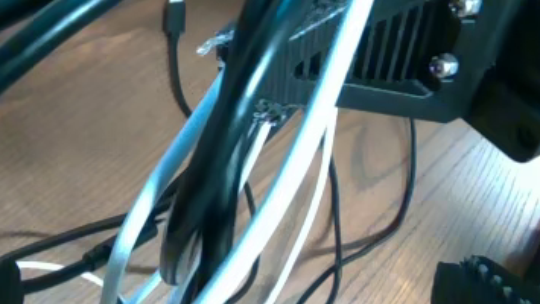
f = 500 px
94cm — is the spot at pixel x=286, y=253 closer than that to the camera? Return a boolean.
True
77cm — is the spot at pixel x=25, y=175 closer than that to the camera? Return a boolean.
True
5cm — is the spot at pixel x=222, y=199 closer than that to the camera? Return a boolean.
False
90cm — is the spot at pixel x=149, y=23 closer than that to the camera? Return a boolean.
True
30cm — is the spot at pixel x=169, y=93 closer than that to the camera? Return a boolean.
False
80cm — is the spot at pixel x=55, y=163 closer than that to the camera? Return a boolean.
True
